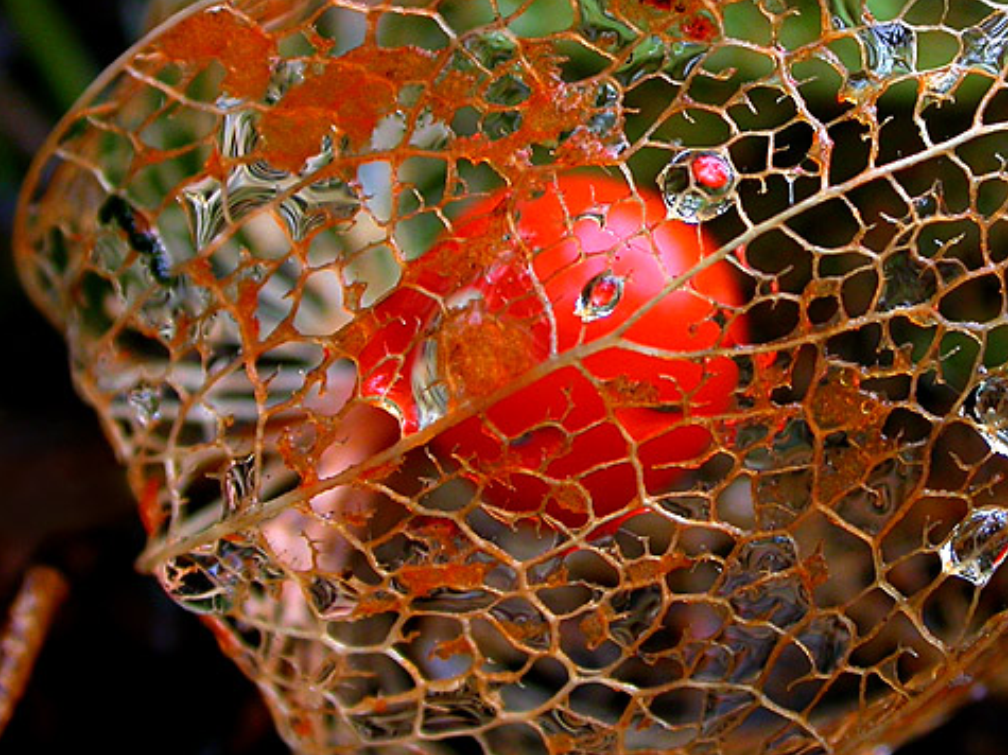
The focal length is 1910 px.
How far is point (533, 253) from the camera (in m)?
0.06
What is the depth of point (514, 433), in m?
0.06
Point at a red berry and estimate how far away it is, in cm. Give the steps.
Pixel: (584, 340)
Opposite edges: (359, 361), (745, 336)
Size in pixels = √((745 - 359)² + (361 - 336)²) = 387 px
Actual size ≈ 1.3 cm
Depth = focal length × actual size / size in pixels = 1910 × 1.3 / 387 = 6.4 cm
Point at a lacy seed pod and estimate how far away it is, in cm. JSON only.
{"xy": [697, 242], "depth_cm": 6.6}
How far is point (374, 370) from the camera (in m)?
0.06
